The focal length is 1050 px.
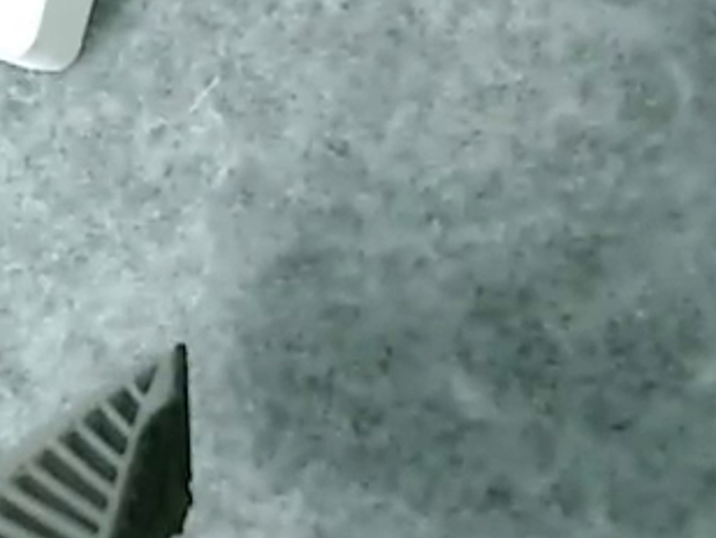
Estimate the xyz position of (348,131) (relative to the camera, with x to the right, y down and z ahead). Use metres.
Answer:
(-0.001, -0.020, 0.149)

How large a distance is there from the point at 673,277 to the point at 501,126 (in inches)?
1.21

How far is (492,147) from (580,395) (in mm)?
37

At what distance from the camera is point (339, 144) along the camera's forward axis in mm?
149

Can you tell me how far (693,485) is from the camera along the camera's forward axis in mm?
151

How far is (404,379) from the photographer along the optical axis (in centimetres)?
15.2

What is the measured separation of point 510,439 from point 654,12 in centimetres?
6.2

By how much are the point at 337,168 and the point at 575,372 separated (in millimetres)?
44

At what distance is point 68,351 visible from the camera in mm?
159

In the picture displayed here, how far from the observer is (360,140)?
14.9 cm

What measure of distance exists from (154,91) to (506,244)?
0.06m

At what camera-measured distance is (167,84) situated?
14.9cm

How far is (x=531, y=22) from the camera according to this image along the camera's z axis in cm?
14.5

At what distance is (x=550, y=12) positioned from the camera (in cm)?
14.5

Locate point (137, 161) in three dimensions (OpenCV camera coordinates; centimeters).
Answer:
(-3.2, -1.6, 15.2)

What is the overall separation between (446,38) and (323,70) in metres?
0.02

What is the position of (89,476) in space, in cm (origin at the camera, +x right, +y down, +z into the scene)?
(-2.6, 2.0, 10.1)

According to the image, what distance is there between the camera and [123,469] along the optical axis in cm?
10.3
